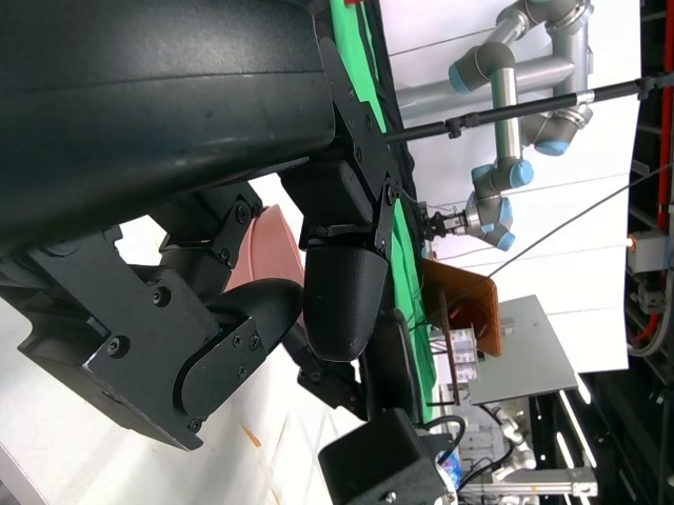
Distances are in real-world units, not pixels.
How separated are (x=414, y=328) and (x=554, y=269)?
1577 mm

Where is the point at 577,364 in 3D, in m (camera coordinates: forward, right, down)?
(2.492, 1.413, 0.676)

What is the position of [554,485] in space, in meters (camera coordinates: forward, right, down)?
(2.479, 1.269, 1.402)

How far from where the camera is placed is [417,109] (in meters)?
1.703

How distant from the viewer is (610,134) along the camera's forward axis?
193.2cm

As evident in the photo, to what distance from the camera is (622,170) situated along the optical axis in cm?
202.6

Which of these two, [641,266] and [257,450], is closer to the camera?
[257,450]

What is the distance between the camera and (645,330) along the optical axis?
4.530 meters

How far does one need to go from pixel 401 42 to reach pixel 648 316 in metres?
4.452

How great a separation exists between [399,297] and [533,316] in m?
0.966

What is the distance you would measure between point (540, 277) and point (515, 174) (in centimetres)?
127.8

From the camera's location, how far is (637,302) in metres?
4.520

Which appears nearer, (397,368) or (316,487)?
(397,368)

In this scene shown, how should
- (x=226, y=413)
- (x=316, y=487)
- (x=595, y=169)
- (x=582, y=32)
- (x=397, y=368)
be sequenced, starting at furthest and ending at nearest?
(x=595, y=169)
(x=582, y=32)
(x=316, y=487)
(x=226, y=413)
(x=397, y=368)

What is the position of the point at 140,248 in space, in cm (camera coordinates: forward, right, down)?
(28.1, -13.7, -0.2)

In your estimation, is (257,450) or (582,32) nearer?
(257,450)

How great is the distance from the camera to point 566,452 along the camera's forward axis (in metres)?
4.878

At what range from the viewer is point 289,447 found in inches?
17.80

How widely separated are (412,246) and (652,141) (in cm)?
451.4

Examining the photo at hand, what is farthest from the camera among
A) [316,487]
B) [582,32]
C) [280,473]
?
[582,32]

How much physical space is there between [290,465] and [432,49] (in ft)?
6.305

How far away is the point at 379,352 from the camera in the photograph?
27.9 cm

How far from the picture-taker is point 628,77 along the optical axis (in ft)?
5.976
